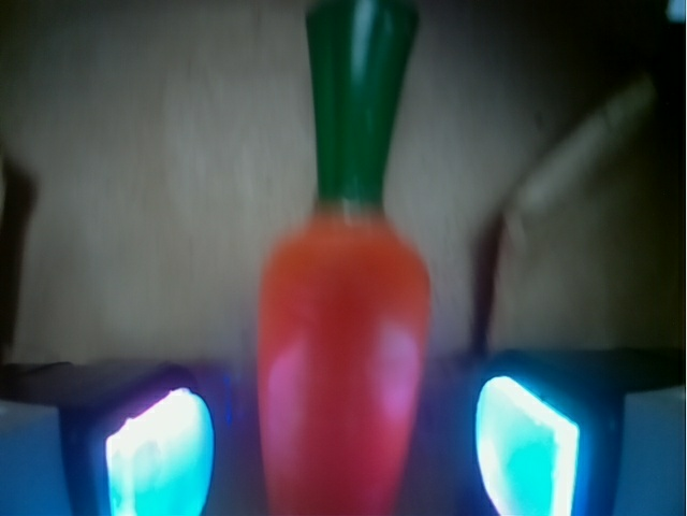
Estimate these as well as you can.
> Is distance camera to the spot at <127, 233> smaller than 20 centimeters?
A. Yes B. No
A.
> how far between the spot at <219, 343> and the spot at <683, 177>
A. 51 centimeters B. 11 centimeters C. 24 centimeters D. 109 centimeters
B.
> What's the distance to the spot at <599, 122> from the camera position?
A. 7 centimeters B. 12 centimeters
A.
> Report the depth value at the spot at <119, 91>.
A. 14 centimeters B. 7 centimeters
B.
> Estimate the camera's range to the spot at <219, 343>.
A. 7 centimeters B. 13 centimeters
A.
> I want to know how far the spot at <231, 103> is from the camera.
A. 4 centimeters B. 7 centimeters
B.
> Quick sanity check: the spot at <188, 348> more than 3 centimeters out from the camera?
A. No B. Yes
B.
